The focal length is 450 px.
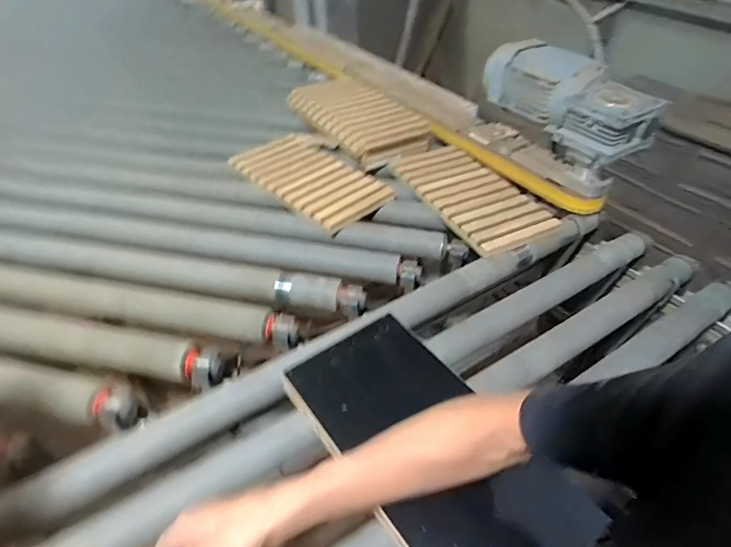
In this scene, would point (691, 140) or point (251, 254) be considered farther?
point (691, 140)

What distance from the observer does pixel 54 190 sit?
1.032 meters

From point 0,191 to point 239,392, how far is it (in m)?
0.821

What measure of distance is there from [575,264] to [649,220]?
1.068 m

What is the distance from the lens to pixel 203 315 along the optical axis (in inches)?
29.00

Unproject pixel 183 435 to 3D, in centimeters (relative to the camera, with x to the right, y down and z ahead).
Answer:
(-24.7, 21.9, 61.7)

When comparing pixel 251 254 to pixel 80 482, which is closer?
pixel 80 482

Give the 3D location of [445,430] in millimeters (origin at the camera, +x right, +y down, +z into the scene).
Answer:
(73, 142, 412)

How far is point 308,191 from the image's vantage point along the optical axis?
95.7 centimetres

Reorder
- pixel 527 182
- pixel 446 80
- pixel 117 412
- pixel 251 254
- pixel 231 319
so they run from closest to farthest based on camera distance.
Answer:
pixel 117 412
pixel 231 319
pixel 251 254
pixel 527 182
pixel 446 80

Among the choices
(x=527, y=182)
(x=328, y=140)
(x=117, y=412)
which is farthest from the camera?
(x=328, y=140)

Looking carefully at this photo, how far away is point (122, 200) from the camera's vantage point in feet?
3.345

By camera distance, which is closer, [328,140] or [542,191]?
[542,191]

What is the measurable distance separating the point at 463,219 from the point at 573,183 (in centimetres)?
22.6

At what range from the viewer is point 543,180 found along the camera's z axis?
0.923m

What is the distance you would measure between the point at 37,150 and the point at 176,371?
0.858 m

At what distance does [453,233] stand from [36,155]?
1036mm

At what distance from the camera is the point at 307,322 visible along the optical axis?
2.571ft

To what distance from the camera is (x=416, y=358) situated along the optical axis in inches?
24.39

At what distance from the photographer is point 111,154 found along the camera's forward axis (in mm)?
1115

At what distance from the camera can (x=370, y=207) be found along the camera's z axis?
0.933m

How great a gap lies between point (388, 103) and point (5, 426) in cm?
94.5

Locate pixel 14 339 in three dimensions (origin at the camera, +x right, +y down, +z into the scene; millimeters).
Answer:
(-542, 102, 702)
